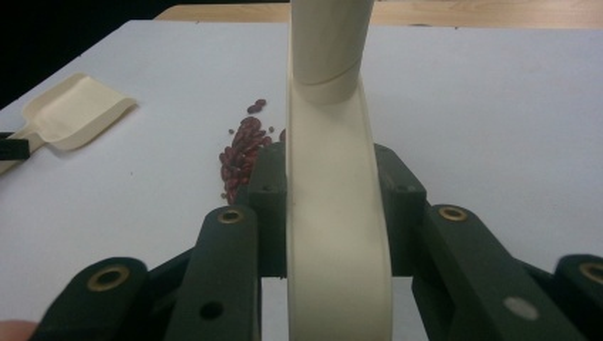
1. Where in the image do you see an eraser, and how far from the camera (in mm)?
I'd need a view that shows the eraser, and this one doesn't.
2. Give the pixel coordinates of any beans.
(x=242, y=152)
